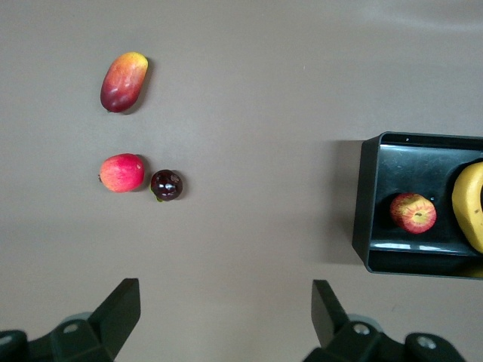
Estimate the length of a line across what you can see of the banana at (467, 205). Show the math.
Physical size ≈ 14.5 cm
Opposite edges: (467, 166), (467, 239)
Size in the image = 239 - 166 = 73 px
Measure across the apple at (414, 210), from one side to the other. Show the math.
Physical size ≈ 6.6 cm
Opposite edges: (403, 228), (423, 197)
Size in the image = √((423 - 403)² + (228 - 197)²) = 37 px
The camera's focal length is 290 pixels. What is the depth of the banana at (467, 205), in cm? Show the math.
Distance = focal length × physical size / size in the image = 290 × 14.5 / 73 = 57.6 cm
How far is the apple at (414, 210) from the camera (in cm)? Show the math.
Distance = focal length × physical size / size in the image = 290 × 6.6 / 37 = 51.7 cm
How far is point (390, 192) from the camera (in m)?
0.588
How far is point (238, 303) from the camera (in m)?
0.623
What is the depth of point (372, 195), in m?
0.487
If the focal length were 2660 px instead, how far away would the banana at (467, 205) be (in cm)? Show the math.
Distance = focal length × physical size / size in the image = 2660 × 14.5 / 73 = 528.4 cm
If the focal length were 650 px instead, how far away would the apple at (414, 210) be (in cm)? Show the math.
Distance = focal length × physical size / size in the image = 650 × 6.6 / 37 = 115.9 cm
